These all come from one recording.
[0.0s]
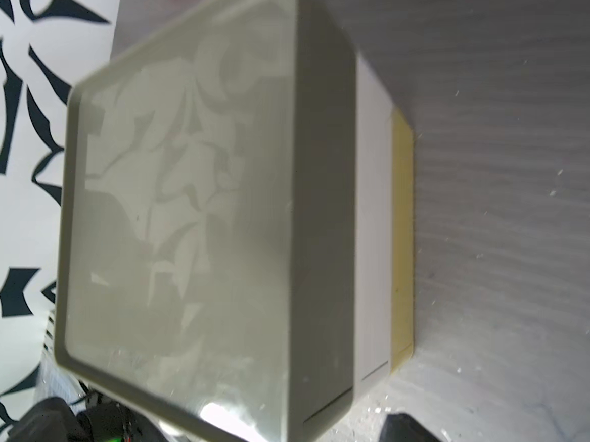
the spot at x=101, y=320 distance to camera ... 20.3 centimetres
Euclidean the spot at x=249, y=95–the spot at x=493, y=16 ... 24.7 centimetres
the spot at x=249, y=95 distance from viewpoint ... 15.8 centimetres
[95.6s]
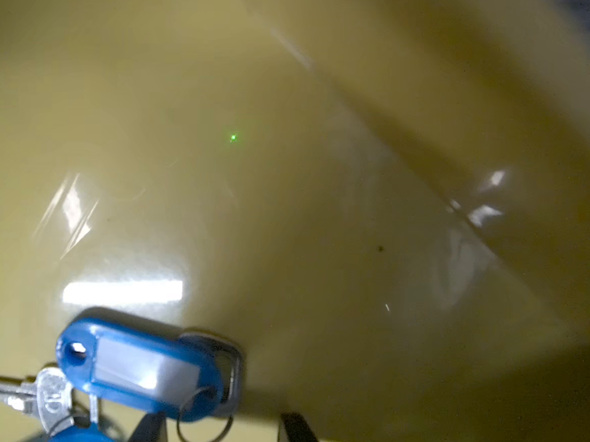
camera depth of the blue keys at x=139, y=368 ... 8.7 centimetres
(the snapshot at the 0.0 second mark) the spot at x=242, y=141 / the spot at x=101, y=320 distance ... 14.8 centimetres
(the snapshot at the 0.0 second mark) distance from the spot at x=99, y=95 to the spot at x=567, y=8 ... 33.6 centimetres
